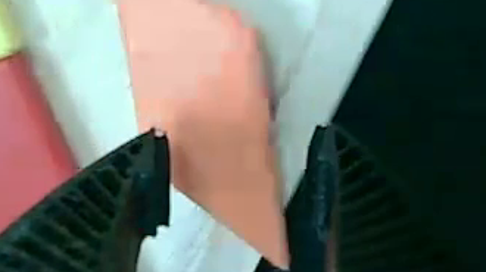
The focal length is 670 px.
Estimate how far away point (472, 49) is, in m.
0.140
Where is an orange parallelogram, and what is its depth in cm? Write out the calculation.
Position in the image: (192, 68)
Endpoints: (135, 106), (270, 76)
Size in the image = sqrt((270 - 135)**2 + (106 - 76)**2) = 138 px
Physical size ~ 2.9 cm
Depth = focal length * physical size / size in the image = 670 * 2.9 / 138 = 14.1 cm
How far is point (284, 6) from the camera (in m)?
0.136
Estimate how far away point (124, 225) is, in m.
0.106
